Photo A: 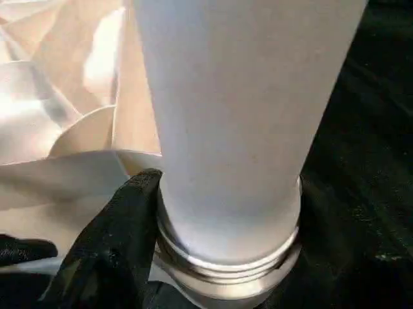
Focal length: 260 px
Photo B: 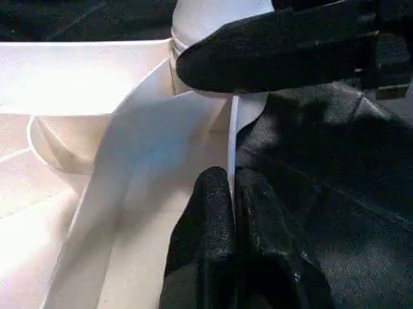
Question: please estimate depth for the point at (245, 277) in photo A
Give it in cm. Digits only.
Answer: 8.2

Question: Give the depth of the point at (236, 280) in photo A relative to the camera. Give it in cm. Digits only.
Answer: 8.2

